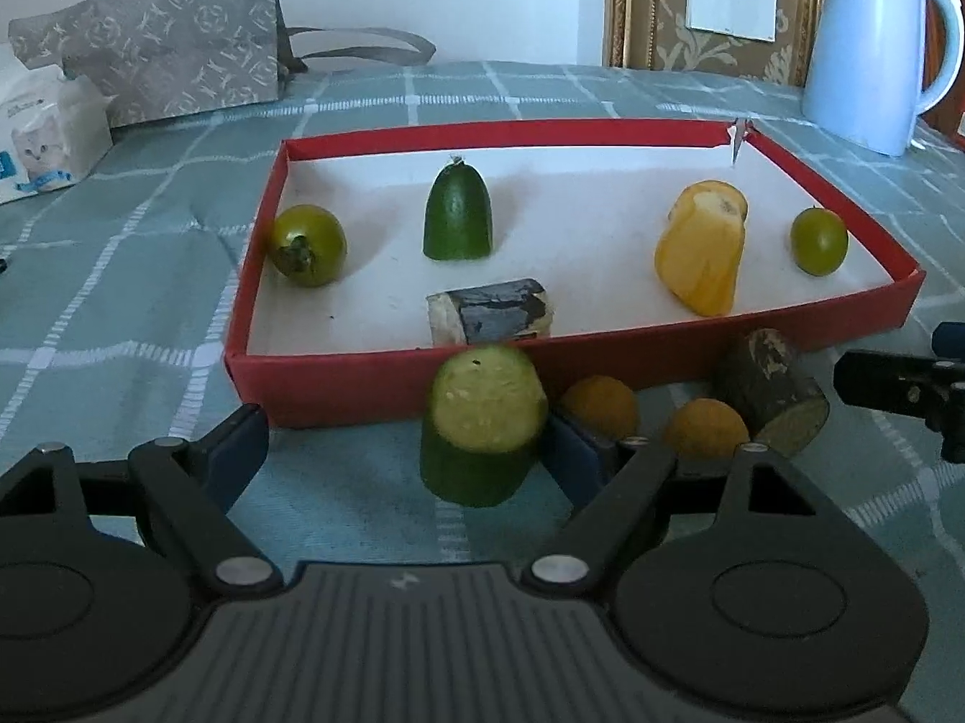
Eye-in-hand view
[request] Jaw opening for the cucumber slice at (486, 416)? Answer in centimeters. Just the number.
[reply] 2.8
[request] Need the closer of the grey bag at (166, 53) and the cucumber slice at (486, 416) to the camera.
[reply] cucumber slice
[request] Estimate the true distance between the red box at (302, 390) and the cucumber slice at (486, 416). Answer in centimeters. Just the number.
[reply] 6.5
